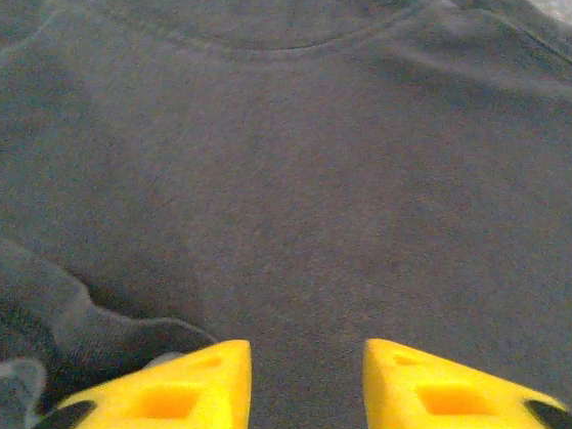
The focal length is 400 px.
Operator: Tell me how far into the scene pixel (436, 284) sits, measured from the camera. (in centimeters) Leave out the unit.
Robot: 14.6
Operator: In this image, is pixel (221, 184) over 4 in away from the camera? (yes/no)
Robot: Yes
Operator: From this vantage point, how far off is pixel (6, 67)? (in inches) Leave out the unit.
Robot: 6.2
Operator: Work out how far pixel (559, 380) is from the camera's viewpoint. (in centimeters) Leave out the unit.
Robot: 14.1
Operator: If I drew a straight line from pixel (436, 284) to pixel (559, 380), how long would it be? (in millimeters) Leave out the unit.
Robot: 57
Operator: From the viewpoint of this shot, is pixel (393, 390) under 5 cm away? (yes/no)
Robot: No
